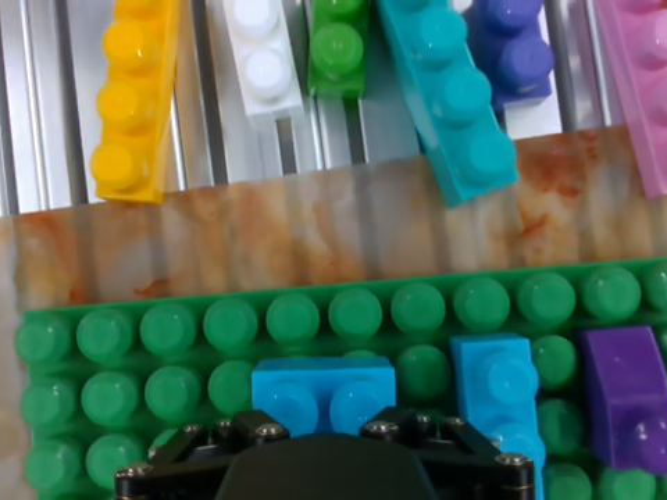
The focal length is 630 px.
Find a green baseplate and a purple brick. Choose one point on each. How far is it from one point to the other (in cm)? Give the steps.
Green baseplate: at (138, 365), depth: about 32.9 cm
Purple brick: at (638, 435), depth: about 28.2 cm
Offset in the image plane: about 23.9 cm
Depth offset = 32.9 - 28.2 = 4.7 cm
Distance = sqrt(offset in the image plane^2 + depth offset^2) = sqrt(23.9^2 + 4.7^2) = 24.4 cm
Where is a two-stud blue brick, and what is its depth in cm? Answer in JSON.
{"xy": [496, 375], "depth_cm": 27.6}
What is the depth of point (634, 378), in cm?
29.7
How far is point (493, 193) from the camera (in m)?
0.357
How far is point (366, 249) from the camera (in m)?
0.357
